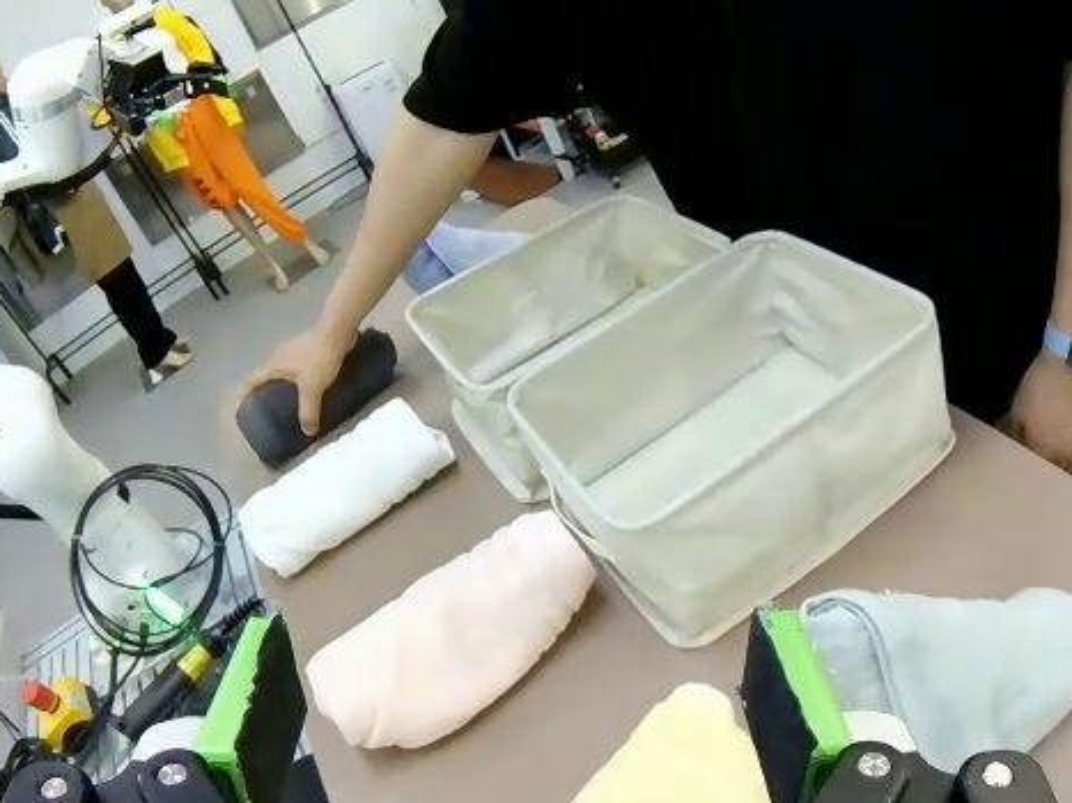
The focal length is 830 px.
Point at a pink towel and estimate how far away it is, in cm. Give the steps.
Location: (414, 675)
Edges: (415, 581), (498, 697)
Apparent size = sqrt((498 - 415)**2 + (697 - 581)**2) = 143 px
Real size ~ 10.7 cm
Distance = focal length * real size / apparent size = 830 * 10.7 / 143 = 62.1 cm
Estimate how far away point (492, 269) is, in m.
0.871
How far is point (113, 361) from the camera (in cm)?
411.9
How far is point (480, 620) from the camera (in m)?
0.588
